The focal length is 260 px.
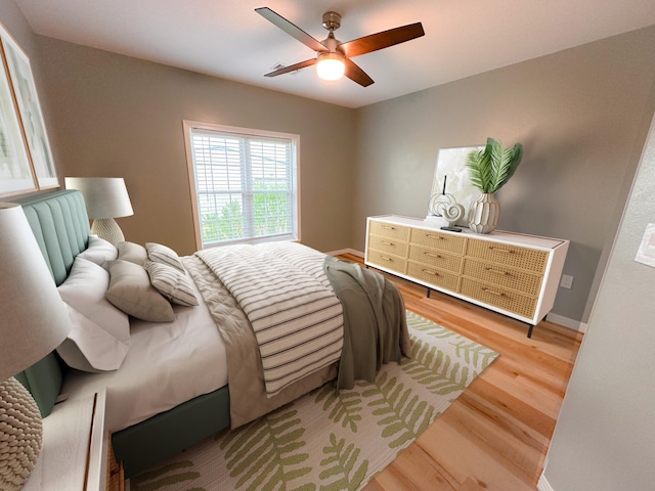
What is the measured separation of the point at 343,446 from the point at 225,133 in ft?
10.5

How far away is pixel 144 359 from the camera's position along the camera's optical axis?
1070 millimetres

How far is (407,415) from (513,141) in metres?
2.58

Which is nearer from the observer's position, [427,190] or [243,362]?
[243,362]

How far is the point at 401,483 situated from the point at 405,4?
262 cm

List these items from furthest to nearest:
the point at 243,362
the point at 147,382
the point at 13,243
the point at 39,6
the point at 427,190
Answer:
the point at 427,190 > the point at 39,6 > the point at 243,362 > the point at 147,382 > the point at 13,243

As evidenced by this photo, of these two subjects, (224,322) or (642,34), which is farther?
(642,34)

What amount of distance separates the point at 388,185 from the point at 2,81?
351 cm

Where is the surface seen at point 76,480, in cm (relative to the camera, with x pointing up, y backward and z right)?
(-54, -60, -58)

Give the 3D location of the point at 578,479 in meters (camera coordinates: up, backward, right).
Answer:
(-0.85, -0.94, 0.91)

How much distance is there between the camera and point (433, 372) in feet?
5.92

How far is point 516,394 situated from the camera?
5.38 ft

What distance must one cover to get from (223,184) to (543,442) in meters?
3.55

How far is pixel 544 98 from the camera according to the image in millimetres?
2262

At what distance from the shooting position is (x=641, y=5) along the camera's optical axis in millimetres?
1588

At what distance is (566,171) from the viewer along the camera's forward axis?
2.21m

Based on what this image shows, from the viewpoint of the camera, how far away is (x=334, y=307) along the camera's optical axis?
1.51 metres

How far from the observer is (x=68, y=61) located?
2.16 m

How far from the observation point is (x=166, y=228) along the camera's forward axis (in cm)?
288

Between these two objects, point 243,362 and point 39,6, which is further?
point 39,6

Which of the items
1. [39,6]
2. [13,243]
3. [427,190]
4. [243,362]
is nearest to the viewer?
[13,243]

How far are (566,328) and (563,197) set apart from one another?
118cm

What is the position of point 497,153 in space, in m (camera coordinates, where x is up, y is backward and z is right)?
(0.80, -2.27, 1.49)
